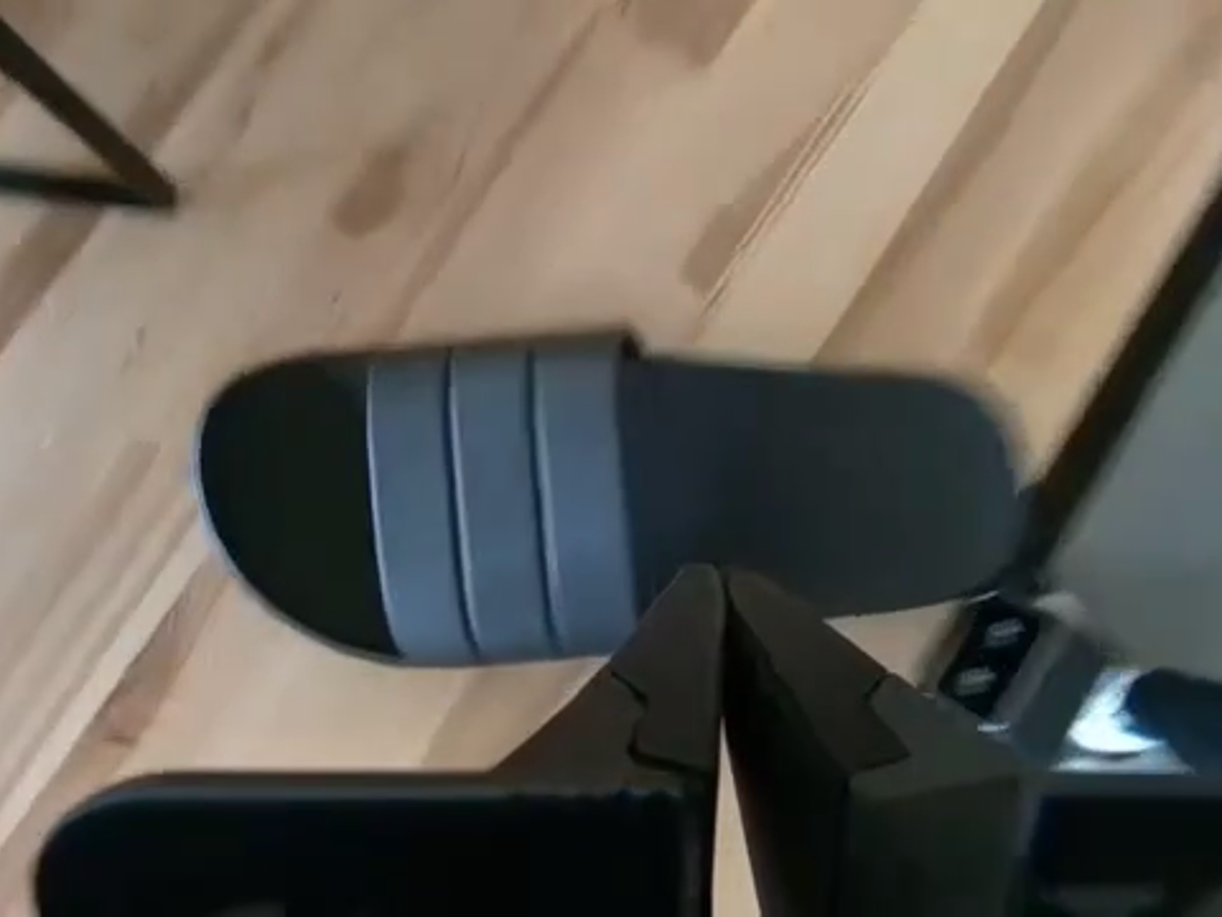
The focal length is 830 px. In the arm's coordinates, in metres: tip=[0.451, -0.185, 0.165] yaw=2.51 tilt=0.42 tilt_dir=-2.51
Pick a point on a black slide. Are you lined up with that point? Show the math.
Black slide: pixel (467, 492)
Going straight down, the gripper lands at: (632, 554)
Gap right in the image: about -0.048 m
Gap up in the image: about 0.018 m
Image right, in the arm's axes = (cos(yaw), sin(yaw)) = (cos(2.51), sin(2.51)) = (-0.807, 0.590)
Image up, in the arm's axes = (-sin(yaw), cos(yaw)) = (-0.590, -0.807)
Move = gap right * image right + gap up * image up = -0.048 * (-0.807, 0.590) + 0.018 * (-0.590, -0.807) = (0.028, -0.043) m
Goal = tip + move = (0.451, -0.185) + (0.028, -0.043) = (0.479, -0.228) m
Length of the move = sqrt(0.028^2 + (-0.043)^2) = 0.051 m
Lined up (within 0.02 m)? 0.051 >= 0.02, so no
